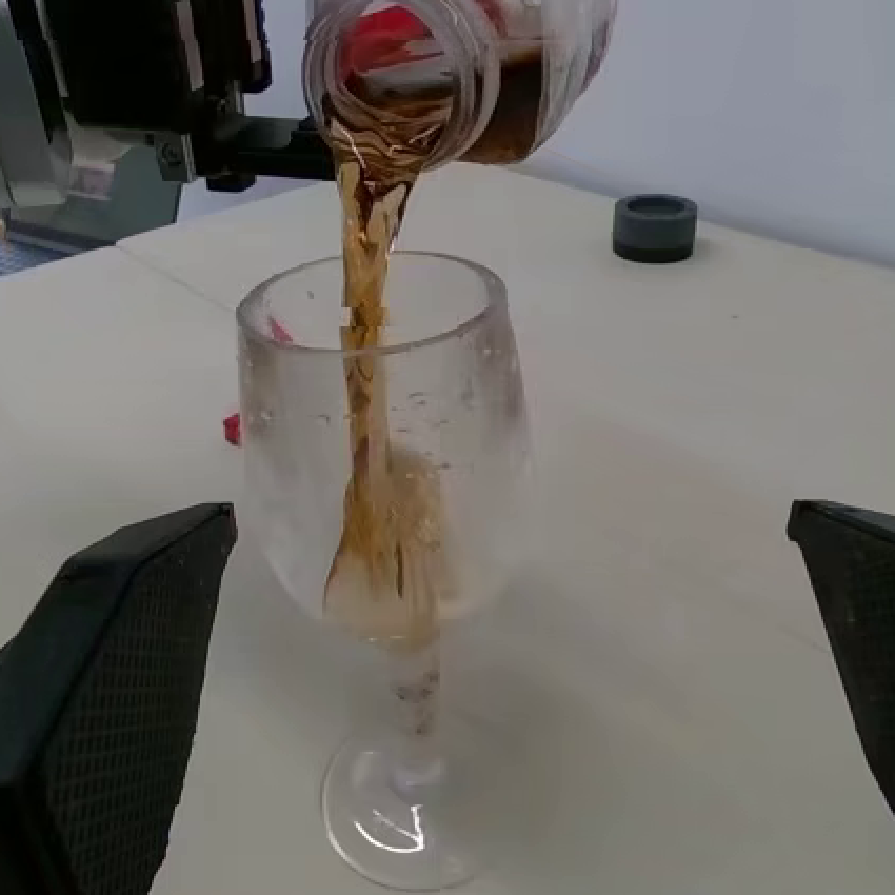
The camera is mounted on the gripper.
For a 0.04 m opening, is the cap @ [653, 224] narrow enough? Answer: no
